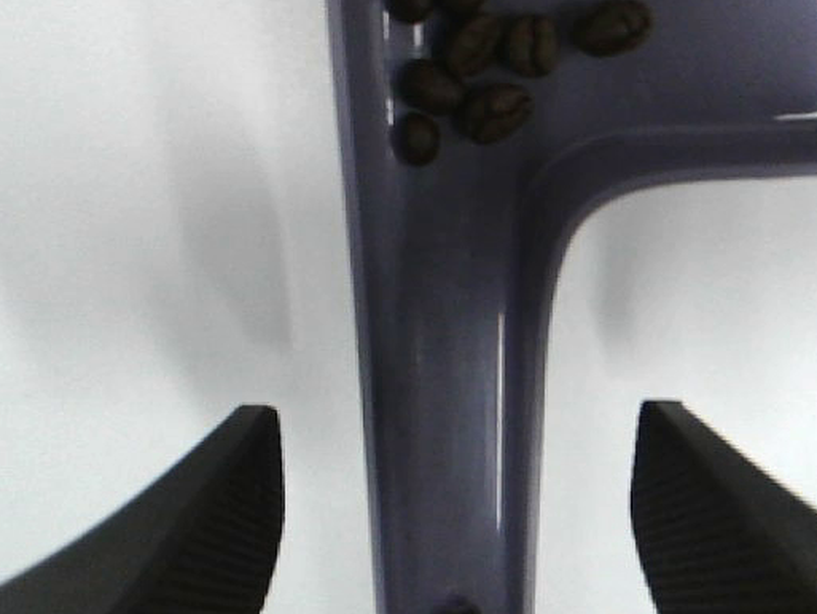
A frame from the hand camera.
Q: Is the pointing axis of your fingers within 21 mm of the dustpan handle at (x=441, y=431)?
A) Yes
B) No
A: B
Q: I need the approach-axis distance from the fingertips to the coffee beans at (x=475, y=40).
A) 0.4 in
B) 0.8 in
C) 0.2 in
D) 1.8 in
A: D
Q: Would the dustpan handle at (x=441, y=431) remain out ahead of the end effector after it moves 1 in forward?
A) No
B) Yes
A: B
